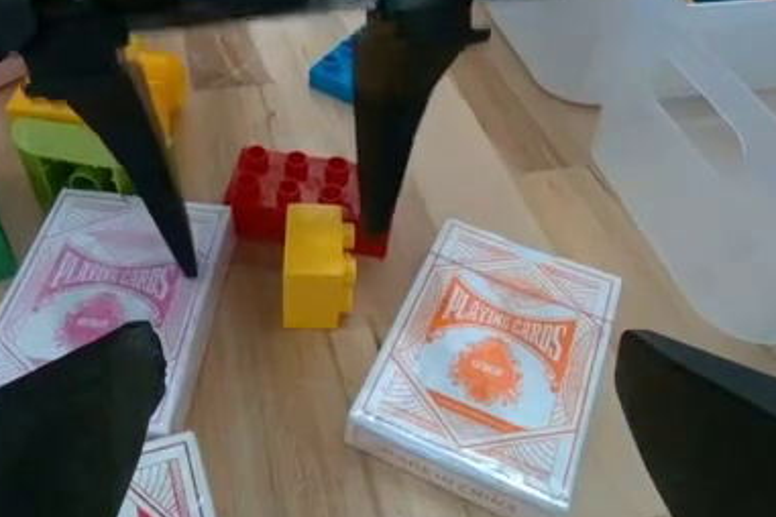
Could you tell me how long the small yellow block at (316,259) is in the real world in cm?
4.2 cm
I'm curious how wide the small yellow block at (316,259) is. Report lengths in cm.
2.4 cm
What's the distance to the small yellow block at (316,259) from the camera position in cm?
21.7 cm
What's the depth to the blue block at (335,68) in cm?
32.2 cm
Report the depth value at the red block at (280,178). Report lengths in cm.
26.0 cm
